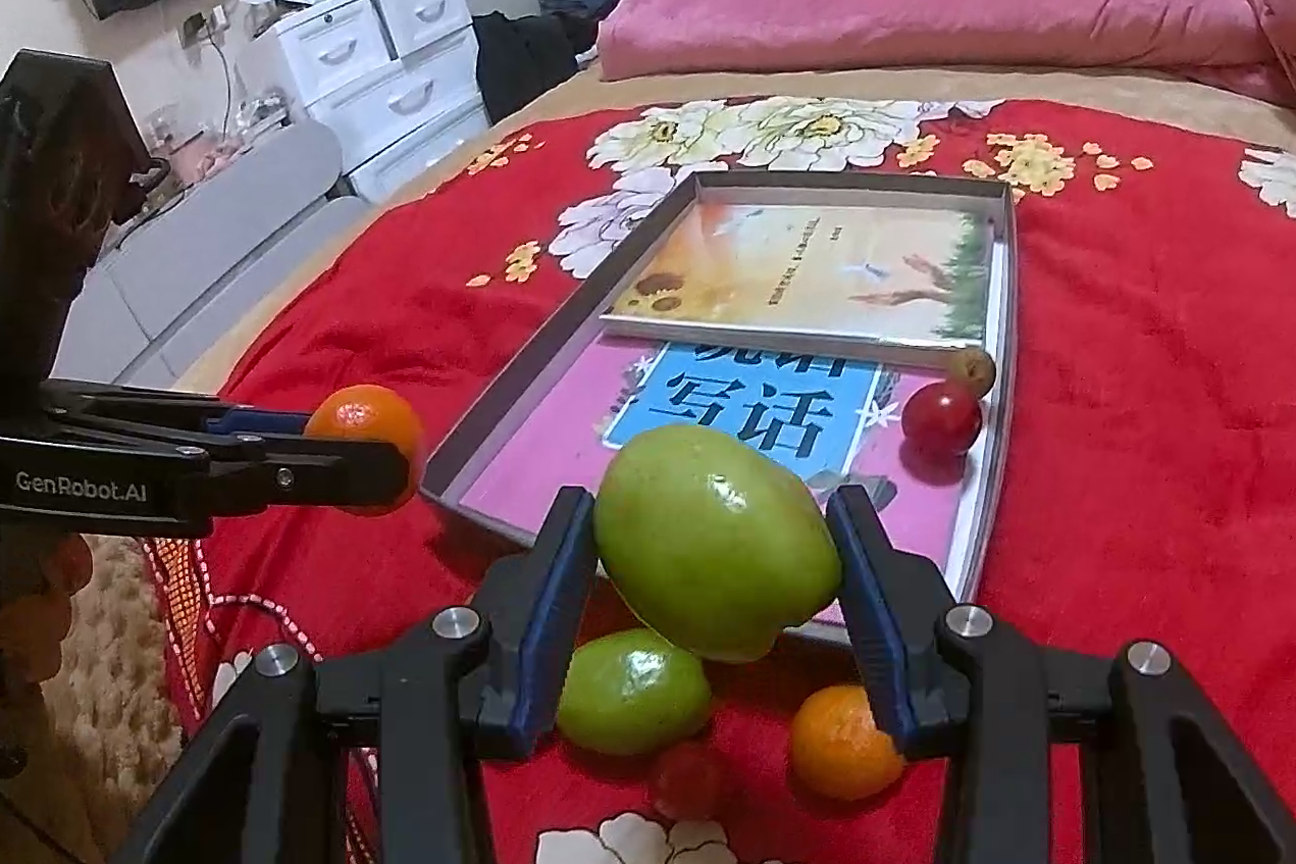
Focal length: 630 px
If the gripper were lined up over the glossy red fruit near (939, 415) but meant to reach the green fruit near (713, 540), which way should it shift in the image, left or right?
Left
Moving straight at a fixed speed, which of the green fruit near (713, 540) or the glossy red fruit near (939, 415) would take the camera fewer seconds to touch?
The green fruit
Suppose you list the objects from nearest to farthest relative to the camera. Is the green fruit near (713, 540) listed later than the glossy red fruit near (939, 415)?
No
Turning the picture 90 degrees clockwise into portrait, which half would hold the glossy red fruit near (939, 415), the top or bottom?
Bottom
